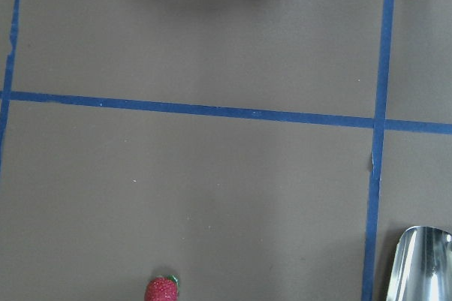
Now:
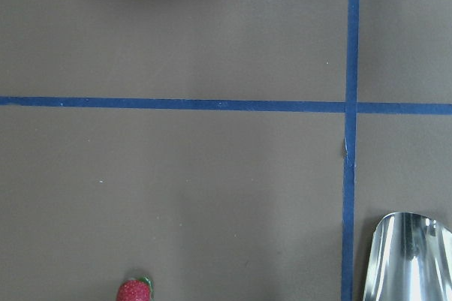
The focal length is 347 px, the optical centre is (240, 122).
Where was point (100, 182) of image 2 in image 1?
[134, 181]
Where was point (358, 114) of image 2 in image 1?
[386, 130]
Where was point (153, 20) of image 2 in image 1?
[194, 30]
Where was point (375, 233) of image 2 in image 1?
[398, 245]
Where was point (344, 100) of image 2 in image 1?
[373, 116]
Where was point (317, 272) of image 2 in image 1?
[339, 279]
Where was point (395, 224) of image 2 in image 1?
[417, 237]
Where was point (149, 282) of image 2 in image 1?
[176, 280]
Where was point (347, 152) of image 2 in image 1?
[373, 165]
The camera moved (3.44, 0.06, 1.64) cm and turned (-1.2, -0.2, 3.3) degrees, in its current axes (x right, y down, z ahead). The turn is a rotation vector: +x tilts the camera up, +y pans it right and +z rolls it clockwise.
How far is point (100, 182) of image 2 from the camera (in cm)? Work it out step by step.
Match in image 1: (134, 181)
Lens distortion: small
With the camera's turn undone = (134, 181) rotated by (1.2, 0.2, -3.3) degrees = (139, 179)
Disparity in x = 139 - 100 = 39 px
Pixels from centre = 139 - 240 = -101 px
Depth = (focal length * move right - pixels from centre * move ahead) / disparity = (347 * 3.44 - (-101) * 1.64) / 39 = (1193.68 - (-165.64)) / 39 = 1359.32 / 39 = 34.9 cm
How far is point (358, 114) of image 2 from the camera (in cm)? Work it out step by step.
Match in image 1: (386, 130)
Lens distortion: small
With the camera's turn undone = (386, 130) rotated by (1.2, 0.2, -3.3) degrees = (387, 114)
Disparity in x = 387 - 358 = 29 px
Pixels from centre = 387 - 240 = 147 px
Depth = (focal length * move right - pixels from centre * move ahead) / disparity = (347 * 3.44 - 147 * 1.64) / 29 = (1193.68 - 241.08) / 29 = 952.6 / 29 = 32.8 cm
